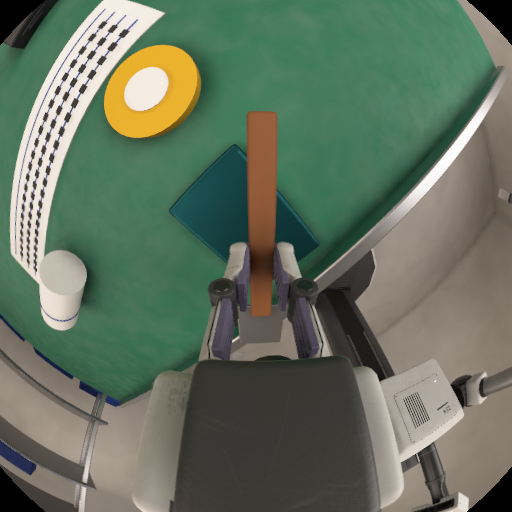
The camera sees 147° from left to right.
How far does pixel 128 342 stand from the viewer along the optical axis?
0.386 meters

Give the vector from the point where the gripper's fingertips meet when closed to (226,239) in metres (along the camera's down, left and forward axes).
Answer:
(-0.030, 0.043, 0.125)

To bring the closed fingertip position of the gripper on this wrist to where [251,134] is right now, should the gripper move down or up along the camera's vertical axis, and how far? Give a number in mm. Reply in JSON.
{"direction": "up", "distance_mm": 78}

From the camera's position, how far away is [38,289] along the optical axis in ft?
0.961

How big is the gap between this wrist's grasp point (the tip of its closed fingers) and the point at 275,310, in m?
0.060

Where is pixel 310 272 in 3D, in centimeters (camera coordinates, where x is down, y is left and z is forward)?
(2.5, -8.2, 29.1)

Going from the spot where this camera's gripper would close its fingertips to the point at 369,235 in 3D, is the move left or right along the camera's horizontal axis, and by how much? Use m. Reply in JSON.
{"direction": "right", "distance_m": 0.152}

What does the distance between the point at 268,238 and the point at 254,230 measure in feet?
0.037

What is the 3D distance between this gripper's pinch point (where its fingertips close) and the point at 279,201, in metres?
0.130

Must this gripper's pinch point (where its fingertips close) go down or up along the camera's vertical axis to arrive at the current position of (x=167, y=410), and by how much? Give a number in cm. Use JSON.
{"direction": "down", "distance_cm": 3.3}

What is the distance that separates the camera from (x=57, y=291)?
0.642 feet

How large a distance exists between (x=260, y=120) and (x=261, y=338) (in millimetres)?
194

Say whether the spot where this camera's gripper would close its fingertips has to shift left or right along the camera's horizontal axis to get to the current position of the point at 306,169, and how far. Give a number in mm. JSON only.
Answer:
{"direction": "right", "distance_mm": 59}

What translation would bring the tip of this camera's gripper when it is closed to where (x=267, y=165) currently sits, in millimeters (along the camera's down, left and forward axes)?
(-62, -3, -27)

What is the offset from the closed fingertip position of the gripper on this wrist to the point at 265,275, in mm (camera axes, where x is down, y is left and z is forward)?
(6, -3, 14)

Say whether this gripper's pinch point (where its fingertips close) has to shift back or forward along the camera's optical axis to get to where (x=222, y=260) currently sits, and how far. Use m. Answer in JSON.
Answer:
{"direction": "forward", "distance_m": 0.150}

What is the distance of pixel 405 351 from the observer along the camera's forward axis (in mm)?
1483

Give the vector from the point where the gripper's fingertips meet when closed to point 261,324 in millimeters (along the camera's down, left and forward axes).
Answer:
(58, -1, 50)

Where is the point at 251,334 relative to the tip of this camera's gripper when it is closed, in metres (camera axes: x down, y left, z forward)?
(0.072, 0.009, 0.058)
